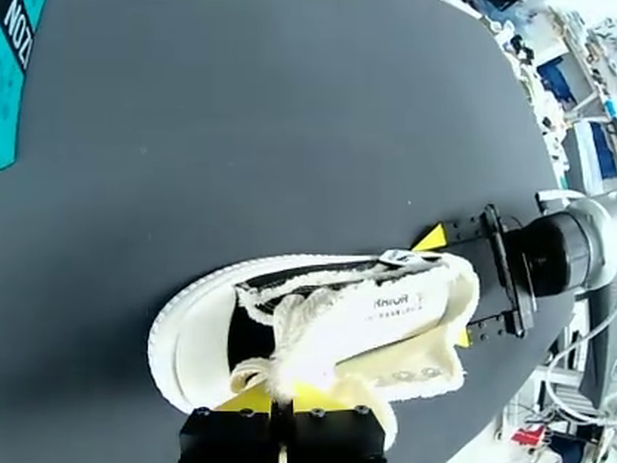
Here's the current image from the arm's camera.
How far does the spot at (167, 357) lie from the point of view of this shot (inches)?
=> 6.5 inches.
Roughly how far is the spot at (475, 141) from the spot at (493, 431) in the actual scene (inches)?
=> It comes to 78.2 inches.
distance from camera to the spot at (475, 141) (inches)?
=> It's about 14.6 inches away.
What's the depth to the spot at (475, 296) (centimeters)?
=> The camera is 24.8 centimeters from the spot at (475, 296).
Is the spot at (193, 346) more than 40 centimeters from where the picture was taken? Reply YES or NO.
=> NO
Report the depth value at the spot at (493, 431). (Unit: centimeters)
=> It's 143.9 centimeters away.
